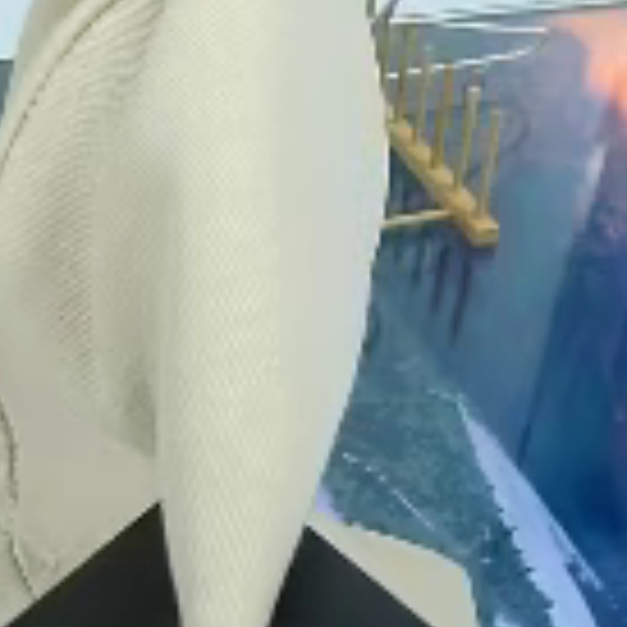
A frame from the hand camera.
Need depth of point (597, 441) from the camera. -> ~0.652 meters
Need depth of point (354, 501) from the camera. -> ~0.596 meters
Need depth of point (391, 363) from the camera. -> ~0.700 meters
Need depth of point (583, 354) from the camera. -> ~0.721 meters
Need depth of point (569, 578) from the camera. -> ~0.562 meters
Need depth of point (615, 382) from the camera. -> ~0.700 meters
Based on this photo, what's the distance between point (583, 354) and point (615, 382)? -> ~0.031 meters
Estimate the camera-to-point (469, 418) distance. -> ~0.660 meters
